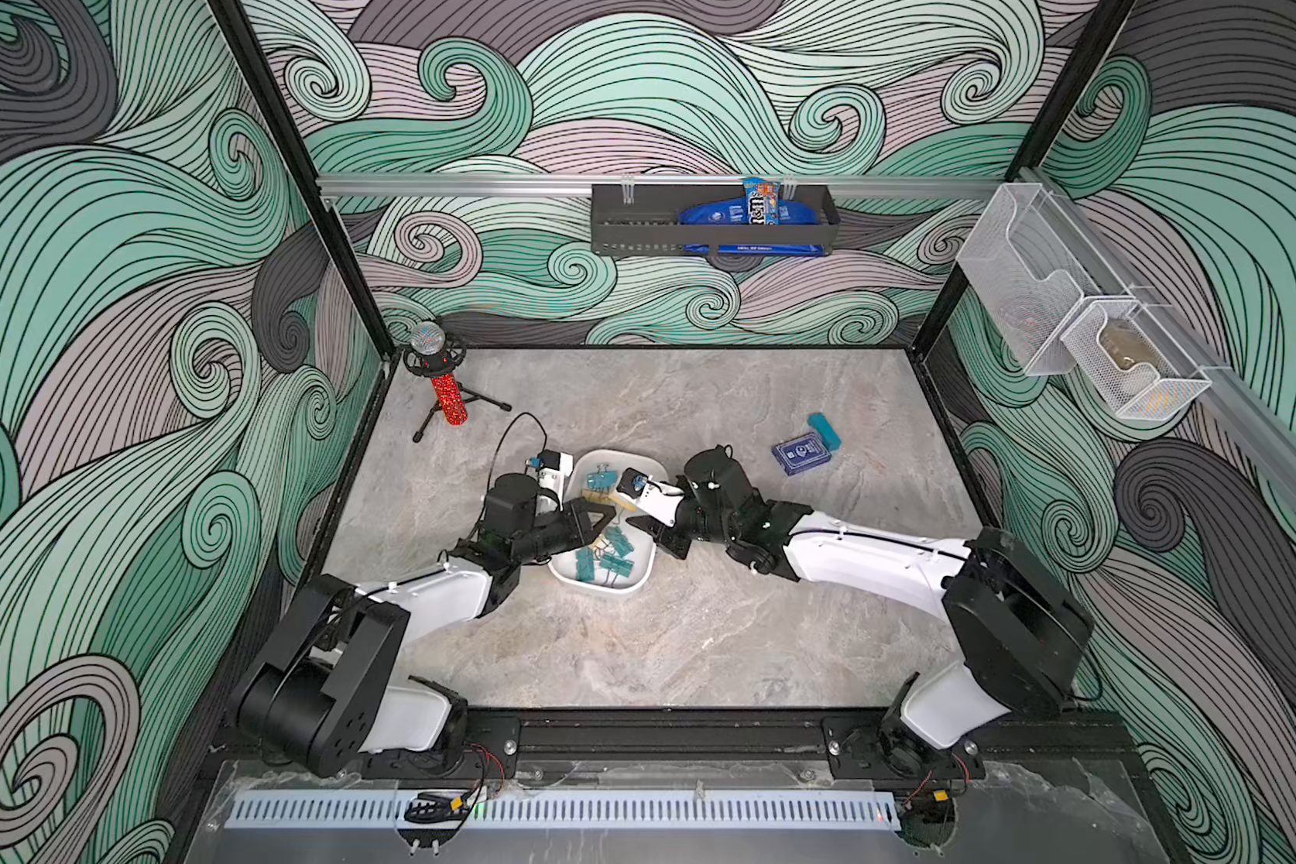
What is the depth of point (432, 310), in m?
1.21
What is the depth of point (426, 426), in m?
1.07
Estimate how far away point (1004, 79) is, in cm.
85.2
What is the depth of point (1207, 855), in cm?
66.0
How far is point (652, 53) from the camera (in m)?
0.84
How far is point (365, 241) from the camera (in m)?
1.08
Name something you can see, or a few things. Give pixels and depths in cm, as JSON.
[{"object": "white plastic storage tray", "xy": [622, 557], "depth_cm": 92.0}, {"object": "black base rail", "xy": [478, 743], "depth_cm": 74.9}, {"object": "red sequin microphone", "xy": [433, 354], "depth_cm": 87.7}, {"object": "blue snack packet", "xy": [762, 195], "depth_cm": 92.1}, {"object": "white slotted cable duct", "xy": [350, 810], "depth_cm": 71.0}, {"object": "teal small box", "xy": [830, 437], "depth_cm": 106.8}]
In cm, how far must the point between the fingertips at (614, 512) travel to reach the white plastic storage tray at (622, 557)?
10.0
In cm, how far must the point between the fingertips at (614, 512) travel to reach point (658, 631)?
18.9
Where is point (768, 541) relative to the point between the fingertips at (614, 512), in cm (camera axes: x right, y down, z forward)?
17.7, -2.0, -24.2
